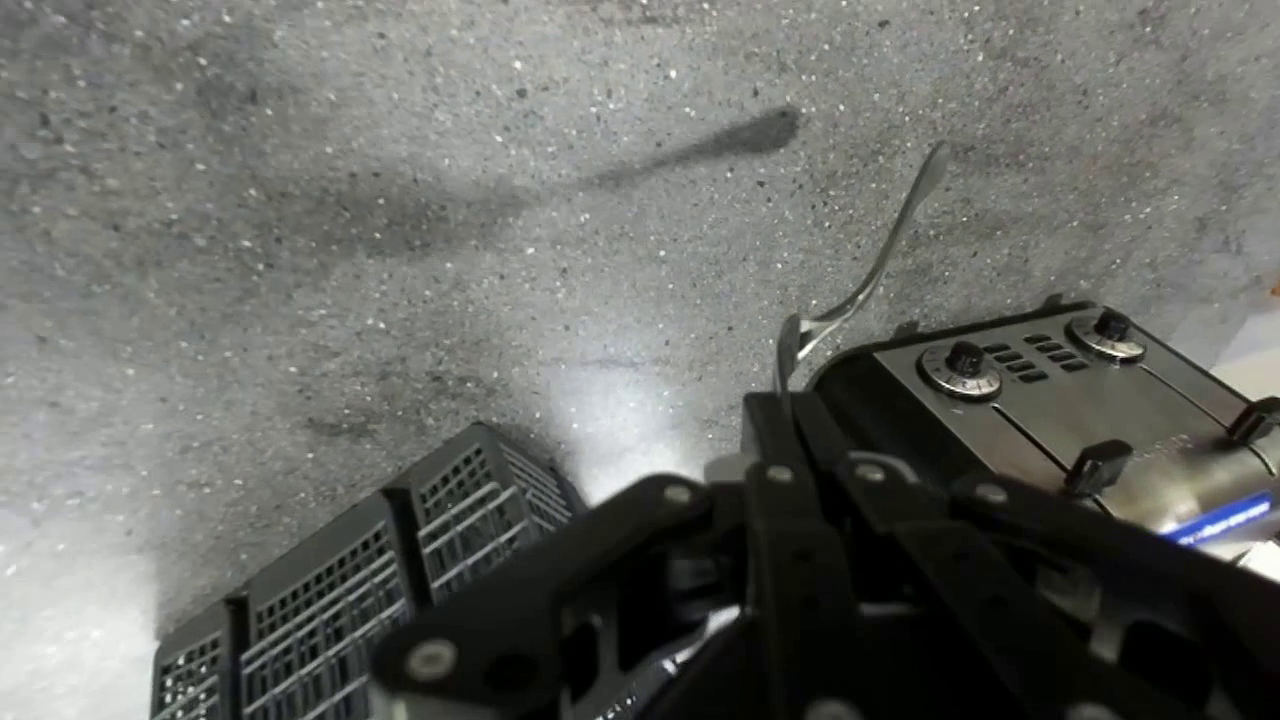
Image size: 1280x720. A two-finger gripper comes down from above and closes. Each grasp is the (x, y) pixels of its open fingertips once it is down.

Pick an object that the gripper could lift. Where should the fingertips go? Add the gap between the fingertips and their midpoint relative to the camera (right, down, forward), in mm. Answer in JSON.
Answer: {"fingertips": [[840, 242], [903, 264]], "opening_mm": 59, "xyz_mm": [131, -62, 425]}

